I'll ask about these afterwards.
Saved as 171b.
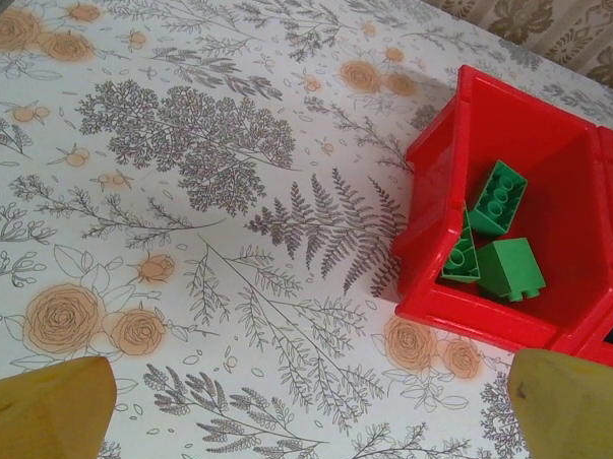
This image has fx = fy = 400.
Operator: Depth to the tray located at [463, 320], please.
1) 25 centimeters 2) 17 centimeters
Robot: 1)
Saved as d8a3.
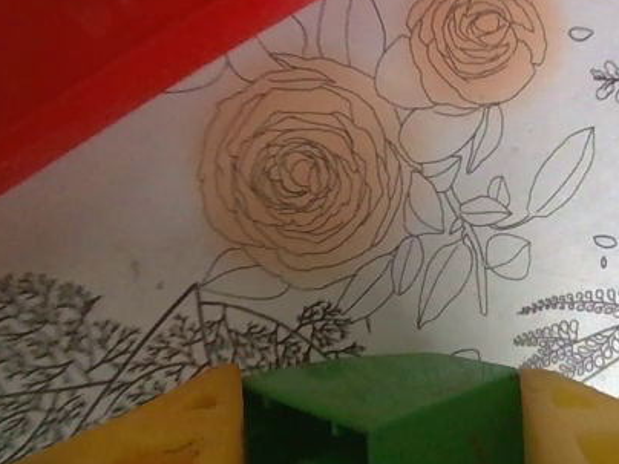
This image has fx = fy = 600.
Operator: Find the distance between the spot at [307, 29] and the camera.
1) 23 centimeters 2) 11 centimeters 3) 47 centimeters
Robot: 2)
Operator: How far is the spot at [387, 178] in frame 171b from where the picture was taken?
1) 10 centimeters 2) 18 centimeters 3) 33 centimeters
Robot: 3)
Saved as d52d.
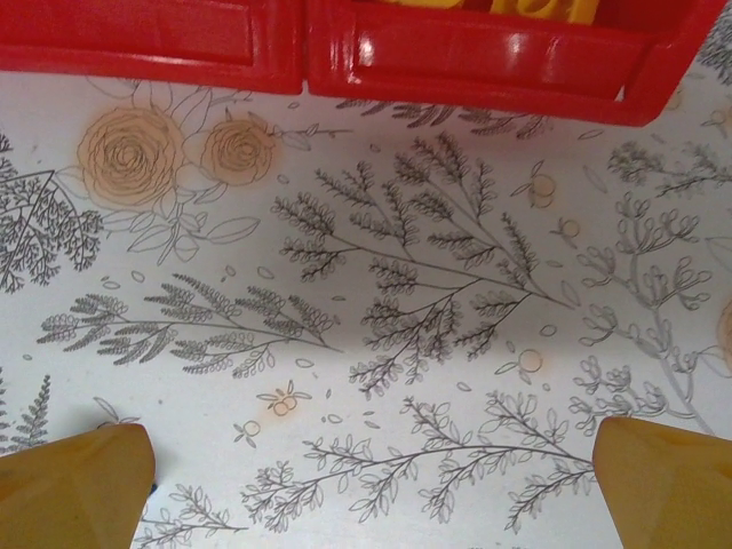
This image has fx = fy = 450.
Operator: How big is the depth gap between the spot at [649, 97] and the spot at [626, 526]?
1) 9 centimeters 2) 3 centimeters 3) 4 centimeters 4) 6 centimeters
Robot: 4)
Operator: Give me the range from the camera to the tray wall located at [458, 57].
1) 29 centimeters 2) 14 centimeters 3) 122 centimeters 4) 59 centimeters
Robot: 2)
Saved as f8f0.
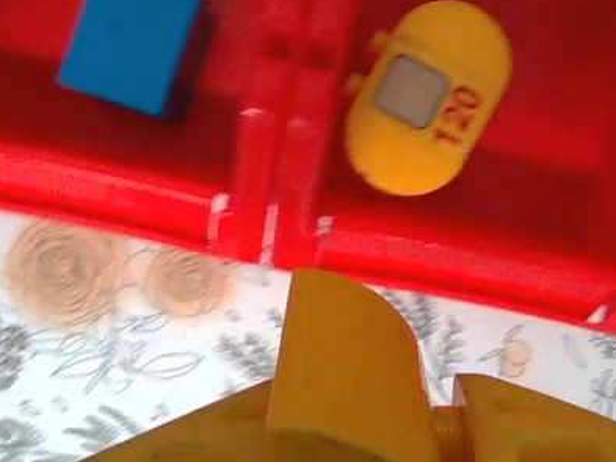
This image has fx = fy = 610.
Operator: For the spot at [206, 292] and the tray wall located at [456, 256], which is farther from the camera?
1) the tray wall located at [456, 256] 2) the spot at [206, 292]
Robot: 2)
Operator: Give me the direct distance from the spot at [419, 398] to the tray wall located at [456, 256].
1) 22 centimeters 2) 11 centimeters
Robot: 2)
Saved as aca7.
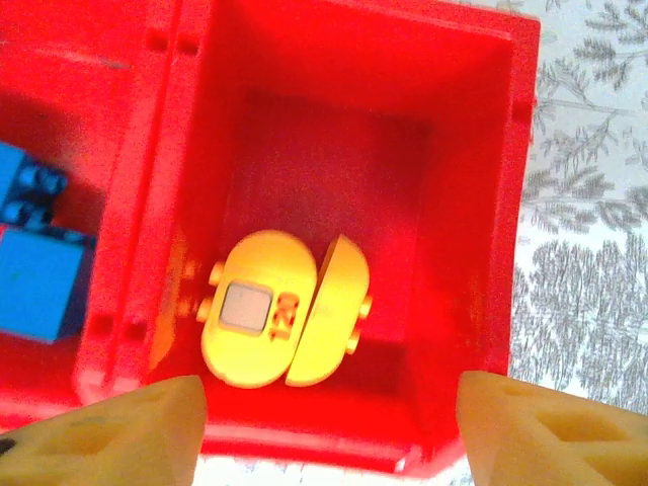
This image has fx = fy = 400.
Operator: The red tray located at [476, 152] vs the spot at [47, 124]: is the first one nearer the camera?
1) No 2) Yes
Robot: 2)
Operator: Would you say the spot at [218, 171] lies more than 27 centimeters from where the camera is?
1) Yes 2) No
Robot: 2)
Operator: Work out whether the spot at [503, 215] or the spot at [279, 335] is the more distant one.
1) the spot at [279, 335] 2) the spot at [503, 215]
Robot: 1)
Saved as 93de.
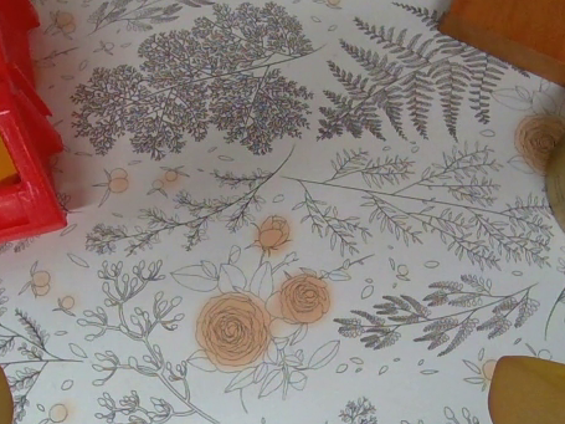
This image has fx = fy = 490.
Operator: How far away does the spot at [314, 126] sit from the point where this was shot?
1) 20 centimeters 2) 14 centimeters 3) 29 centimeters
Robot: 3)
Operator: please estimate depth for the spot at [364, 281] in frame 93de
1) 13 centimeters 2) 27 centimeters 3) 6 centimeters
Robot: 2)
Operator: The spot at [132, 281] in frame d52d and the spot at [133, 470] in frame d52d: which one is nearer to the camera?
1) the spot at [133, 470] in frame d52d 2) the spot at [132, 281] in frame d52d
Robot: 1)
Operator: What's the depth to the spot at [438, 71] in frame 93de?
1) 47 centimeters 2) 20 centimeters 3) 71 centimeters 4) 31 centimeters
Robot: 4)
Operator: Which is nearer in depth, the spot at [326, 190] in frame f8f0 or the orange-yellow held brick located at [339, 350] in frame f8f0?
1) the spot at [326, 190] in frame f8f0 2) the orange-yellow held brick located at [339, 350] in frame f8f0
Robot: 2)
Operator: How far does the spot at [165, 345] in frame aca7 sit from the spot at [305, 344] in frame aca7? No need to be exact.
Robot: 6 centimeters
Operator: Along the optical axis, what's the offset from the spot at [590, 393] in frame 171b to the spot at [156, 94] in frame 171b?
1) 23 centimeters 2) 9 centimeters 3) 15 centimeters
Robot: 1)
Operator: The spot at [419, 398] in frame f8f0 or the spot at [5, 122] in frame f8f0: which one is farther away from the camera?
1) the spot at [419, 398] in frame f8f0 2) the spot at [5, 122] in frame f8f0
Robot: 2)
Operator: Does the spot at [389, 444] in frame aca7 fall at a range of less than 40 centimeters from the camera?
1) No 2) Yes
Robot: 2)
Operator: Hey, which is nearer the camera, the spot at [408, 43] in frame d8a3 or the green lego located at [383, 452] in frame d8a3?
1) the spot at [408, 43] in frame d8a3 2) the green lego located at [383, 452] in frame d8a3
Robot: 2)
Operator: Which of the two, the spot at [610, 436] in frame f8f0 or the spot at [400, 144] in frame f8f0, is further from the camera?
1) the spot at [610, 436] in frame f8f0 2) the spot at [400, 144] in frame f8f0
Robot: 2)
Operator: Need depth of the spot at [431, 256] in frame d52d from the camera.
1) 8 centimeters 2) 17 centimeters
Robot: 2)
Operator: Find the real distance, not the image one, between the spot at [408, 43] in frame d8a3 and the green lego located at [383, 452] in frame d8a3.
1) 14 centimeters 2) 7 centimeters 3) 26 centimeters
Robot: 2)
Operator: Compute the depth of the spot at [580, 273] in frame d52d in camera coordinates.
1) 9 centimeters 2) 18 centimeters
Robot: 2)
